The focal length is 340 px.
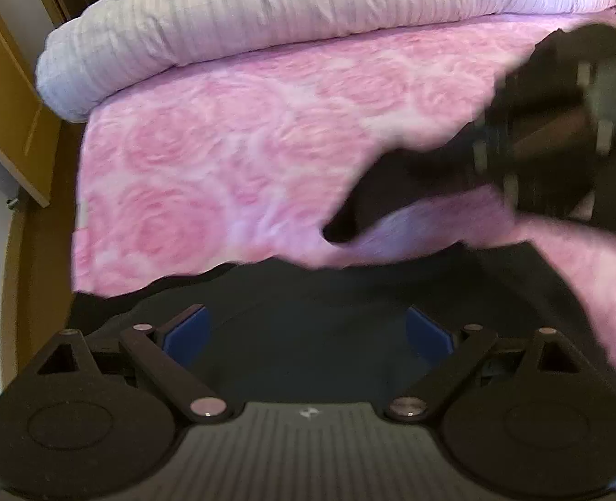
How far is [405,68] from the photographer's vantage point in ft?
1.30

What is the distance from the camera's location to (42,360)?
7.0cm

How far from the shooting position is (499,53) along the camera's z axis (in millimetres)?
411

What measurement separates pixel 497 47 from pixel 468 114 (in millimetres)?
220

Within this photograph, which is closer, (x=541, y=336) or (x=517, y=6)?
(x=541, y=336)

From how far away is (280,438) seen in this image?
5.6 centimetres

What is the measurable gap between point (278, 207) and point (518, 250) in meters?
0.22

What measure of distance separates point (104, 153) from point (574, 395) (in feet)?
1.63

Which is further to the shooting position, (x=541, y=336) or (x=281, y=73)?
(x=281, y=73)

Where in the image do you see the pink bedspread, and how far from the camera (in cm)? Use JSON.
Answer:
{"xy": [223, 154], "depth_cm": 35.4}

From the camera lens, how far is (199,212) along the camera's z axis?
0.32 m

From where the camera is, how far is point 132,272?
0.976ft

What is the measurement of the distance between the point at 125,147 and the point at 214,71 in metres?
0.17

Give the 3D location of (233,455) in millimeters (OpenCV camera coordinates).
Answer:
(-13, 36, 51)

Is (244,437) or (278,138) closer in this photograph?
(244,437)

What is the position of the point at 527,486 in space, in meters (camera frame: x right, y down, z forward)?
(0.035, 0.039, 0.037)

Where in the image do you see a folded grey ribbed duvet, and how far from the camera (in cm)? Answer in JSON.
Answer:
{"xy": [315, 12], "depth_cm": 40.1}

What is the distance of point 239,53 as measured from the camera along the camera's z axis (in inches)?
17.41

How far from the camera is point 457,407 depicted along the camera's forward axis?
0.06 meters

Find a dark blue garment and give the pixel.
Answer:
(338, 300)
